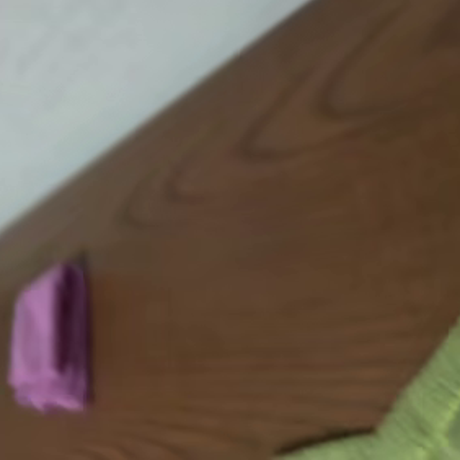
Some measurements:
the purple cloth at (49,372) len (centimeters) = 15
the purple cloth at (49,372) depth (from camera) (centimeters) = 56
